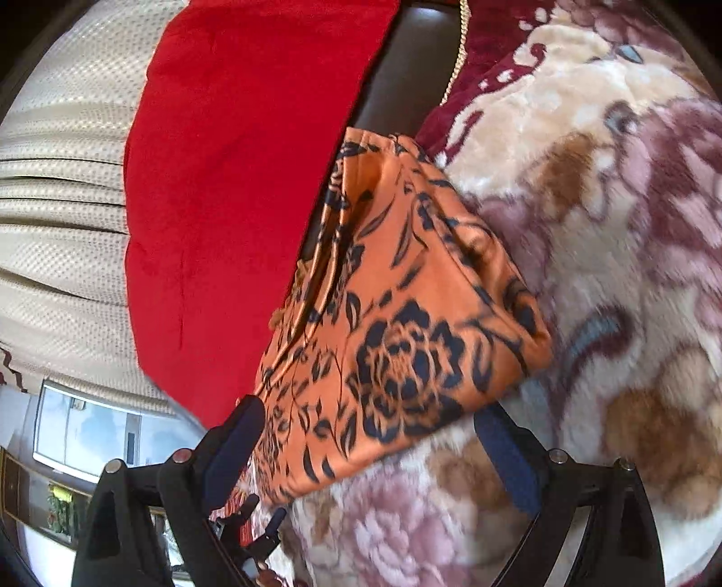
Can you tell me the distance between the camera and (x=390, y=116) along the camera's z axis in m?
0.259

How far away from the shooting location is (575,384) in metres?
0.079

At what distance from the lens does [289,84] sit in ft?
0.845

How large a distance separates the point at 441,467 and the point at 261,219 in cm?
38.6

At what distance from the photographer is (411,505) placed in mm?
127

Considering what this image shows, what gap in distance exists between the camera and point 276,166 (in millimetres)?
325

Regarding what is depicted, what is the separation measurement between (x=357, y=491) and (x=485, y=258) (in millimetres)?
172

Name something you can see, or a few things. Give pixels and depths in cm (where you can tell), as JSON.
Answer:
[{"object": "window", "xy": [86, 429]}, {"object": "red cushion", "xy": [235, 172], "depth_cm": 34.3}, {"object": "blanket", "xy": [609, 271]}]

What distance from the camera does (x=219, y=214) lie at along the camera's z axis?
0.388m

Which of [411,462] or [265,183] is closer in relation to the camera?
[411,462]

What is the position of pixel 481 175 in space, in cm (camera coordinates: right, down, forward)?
(7.1, -8.7, 14.4)

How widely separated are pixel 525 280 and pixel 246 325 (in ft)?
1.607

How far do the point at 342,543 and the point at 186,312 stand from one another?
1.870 feet

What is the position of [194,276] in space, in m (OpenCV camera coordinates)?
(-0.345, -0.081, 0.476)

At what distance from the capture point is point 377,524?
145mm

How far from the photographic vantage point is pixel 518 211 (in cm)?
11.6

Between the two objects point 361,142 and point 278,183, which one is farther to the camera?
point 278,183

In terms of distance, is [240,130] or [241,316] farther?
[241,316]
